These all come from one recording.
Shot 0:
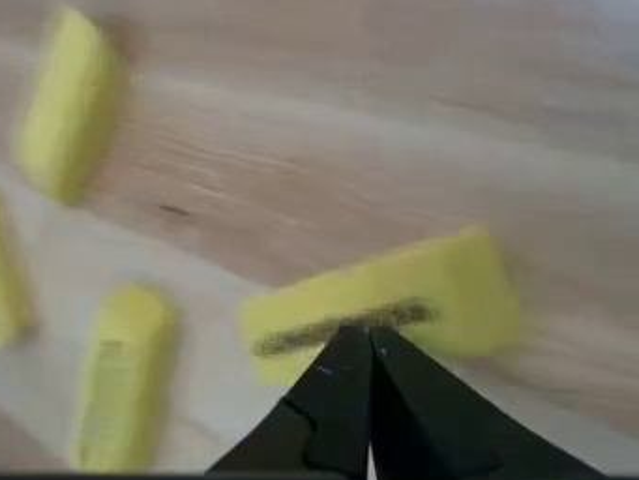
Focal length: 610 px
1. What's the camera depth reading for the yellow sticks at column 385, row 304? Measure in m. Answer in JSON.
{"result_m": 0.122}
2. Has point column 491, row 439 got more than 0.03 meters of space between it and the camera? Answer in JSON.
{"result": true}
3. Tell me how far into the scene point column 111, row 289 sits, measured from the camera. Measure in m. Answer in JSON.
{"result_m": 0.184}
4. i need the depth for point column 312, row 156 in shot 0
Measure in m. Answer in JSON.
{"result_m": 0.137}
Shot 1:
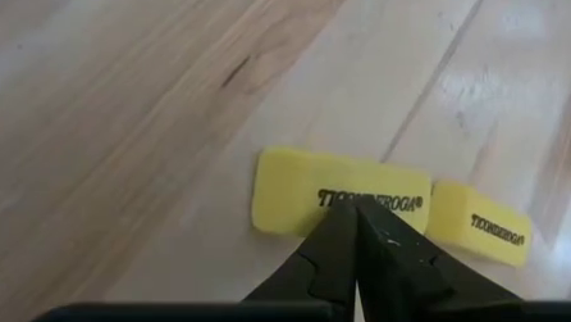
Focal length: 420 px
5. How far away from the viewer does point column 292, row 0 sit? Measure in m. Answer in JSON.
{"result_m": 0.110}
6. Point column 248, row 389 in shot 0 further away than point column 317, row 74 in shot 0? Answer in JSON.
{"result": true}
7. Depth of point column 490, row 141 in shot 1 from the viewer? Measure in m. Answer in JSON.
{"result_m": 0.170}
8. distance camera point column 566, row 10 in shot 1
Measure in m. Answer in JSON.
{"result_m": 0.208}
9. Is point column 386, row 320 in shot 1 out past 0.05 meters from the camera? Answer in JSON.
{"result": true}
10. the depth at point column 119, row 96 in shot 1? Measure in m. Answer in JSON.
{"result_m": 0.088}
